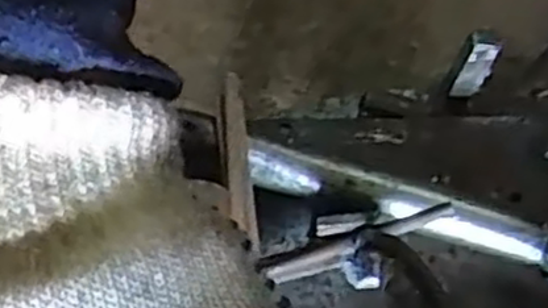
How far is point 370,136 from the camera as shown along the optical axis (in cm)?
37.3

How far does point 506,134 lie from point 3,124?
9.96 inches

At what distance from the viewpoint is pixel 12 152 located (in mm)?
173

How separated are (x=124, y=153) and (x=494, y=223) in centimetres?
19.3

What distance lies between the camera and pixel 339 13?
4.254 feet

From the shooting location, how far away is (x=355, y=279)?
0.328m

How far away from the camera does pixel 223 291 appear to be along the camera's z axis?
0.593ft

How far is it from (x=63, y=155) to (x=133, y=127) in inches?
0.64

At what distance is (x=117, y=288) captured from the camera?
0.168 meters

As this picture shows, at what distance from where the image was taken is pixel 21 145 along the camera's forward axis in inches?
6.83

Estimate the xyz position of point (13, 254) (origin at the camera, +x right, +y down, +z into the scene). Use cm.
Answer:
(-4.9, 1.9, 16.9)

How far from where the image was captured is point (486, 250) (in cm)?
34.1

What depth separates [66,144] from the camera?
0.579ft

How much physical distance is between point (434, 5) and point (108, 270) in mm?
1245

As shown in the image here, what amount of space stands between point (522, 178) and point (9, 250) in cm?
25.1

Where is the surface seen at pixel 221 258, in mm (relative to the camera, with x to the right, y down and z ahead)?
(-11, 21, 183)

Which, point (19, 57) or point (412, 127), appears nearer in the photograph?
point (19, 57)

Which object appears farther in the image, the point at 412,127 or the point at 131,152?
the point at 412,127

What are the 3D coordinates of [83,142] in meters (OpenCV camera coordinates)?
(-0.038, -0.002, 0.178)

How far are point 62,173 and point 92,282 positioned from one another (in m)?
0.024
